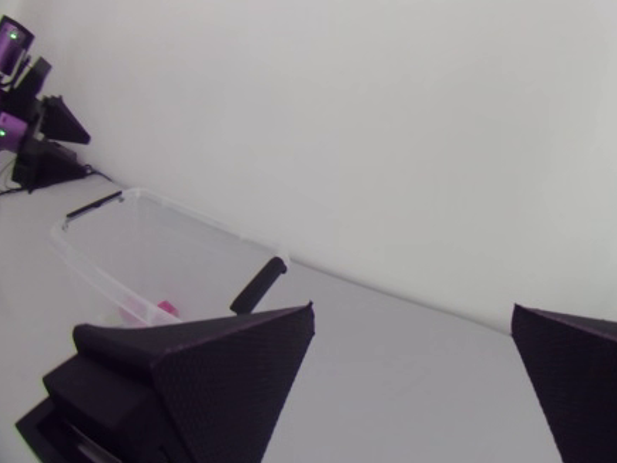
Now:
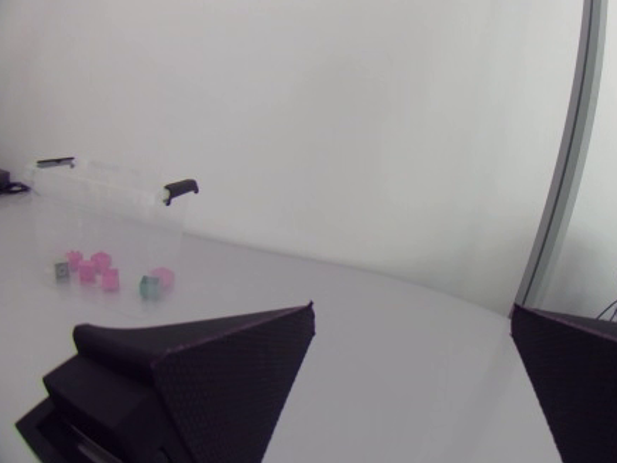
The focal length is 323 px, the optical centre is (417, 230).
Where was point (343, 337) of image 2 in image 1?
[453, 452]
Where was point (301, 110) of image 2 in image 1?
[435, 127]
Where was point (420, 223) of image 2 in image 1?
[557, 282]
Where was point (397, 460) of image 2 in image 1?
out of view
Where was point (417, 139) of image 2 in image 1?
[575, 184]
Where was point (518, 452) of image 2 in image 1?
out of view
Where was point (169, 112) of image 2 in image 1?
[259, 110]
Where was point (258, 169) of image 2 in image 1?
[374, 195]
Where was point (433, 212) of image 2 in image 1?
[574, 271]
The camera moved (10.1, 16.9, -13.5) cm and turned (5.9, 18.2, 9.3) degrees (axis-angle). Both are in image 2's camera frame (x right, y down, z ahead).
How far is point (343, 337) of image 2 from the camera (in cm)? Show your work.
Match in image 1: (453, 452)
Lens distortion: too large to triangulate
Estimated depth: about 46.8 cm
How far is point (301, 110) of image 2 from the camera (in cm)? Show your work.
Match in image 1: (435, 127)
Lens distortion: too large to triangulate
Estimated depth: about 69.7 cm
